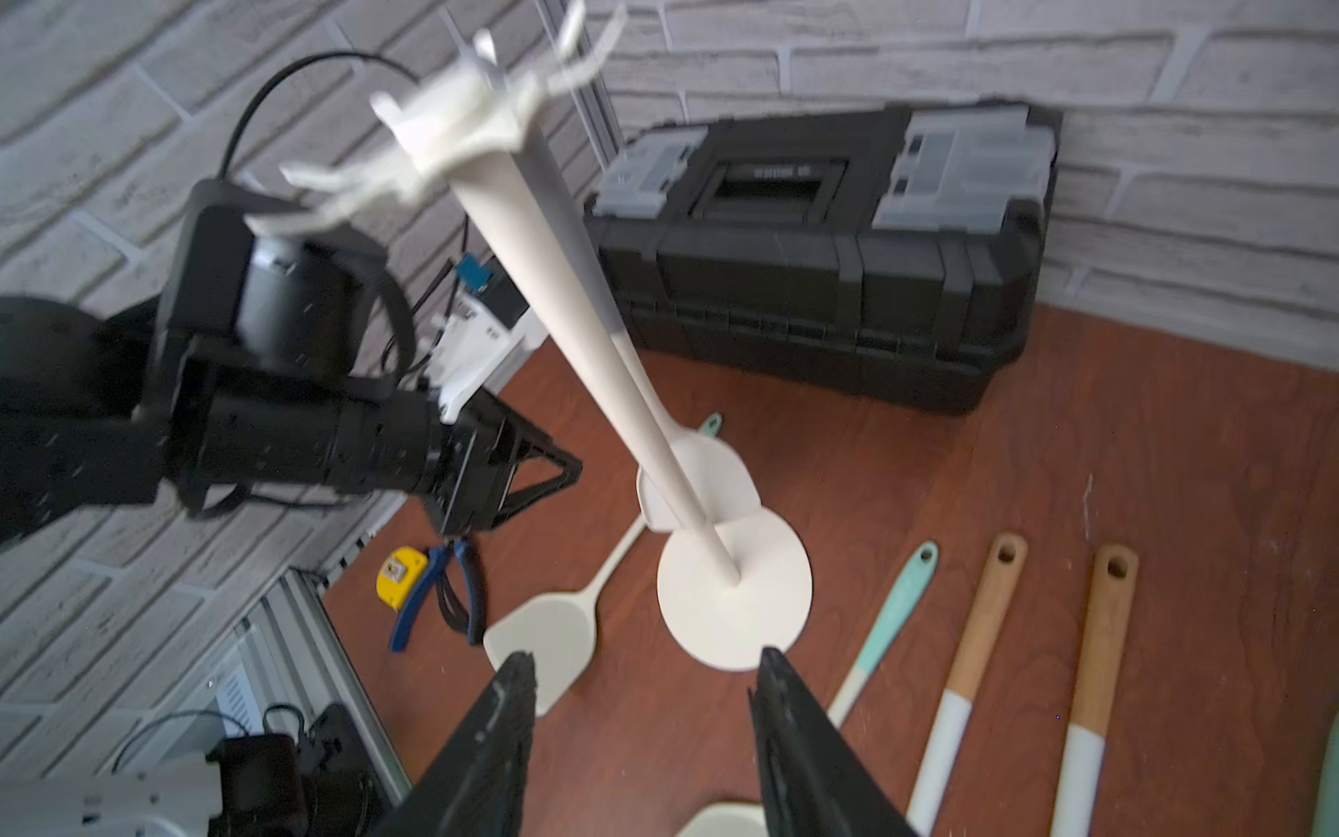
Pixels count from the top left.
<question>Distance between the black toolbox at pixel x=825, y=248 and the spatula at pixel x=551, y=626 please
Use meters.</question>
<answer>0.392 m or so.</answer>
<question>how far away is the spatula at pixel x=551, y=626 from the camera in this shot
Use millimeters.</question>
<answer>It's roughly 449 mm from the lens.</answer>
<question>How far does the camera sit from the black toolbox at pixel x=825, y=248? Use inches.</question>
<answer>Roughly 14.1 in from the viewpoint.</answer>
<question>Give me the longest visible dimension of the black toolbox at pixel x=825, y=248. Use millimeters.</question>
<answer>I'd guess 383 mm.</answer>
